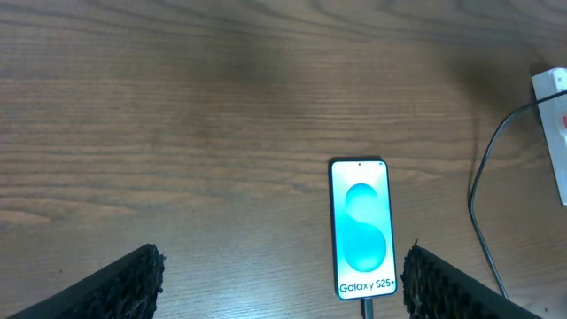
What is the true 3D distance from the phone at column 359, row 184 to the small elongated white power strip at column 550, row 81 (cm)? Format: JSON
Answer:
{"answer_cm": 35.1}
